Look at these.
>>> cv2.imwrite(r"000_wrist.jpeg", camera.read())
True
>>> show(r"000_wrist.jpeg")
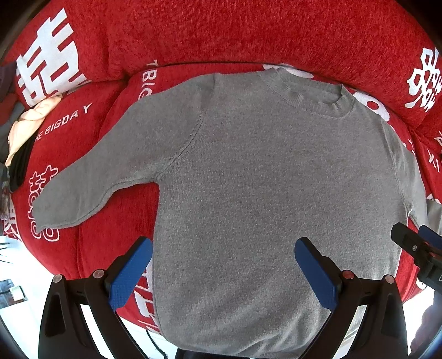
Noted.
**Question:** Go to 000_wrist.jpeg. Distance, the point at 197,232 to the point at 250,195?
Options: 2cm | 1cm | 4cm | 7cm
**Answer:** 7cm

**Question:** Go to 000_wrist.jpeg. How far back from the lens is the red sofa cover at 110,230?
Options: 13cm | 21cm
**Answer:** 21cm

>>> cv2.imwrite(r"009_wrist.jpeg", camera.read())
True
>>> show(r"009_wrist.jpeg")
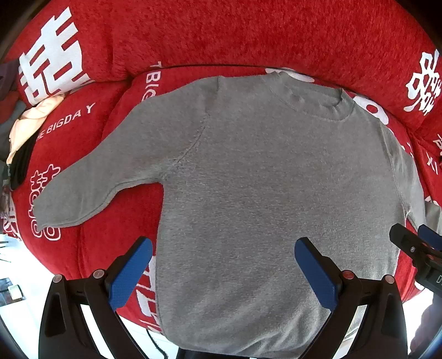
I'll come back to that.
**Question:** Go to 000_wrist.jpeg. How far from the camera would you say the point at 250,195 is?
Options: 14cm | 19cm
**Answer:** 19cm

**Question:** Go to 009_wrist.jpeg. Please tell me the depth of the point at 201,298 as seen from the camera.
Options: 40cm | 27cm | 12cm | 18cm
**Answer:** 18cm

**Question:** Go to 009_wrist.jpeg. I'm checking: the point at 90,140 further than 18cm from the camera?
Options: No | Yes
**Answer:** Yes

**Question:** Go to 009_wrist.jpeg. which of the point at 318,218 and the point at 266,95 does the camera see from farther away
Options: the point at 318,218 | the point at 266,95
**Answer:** the point at 266,95

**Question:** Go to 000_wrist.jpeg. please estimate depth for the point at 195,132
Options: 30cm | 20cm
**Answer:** 20cm

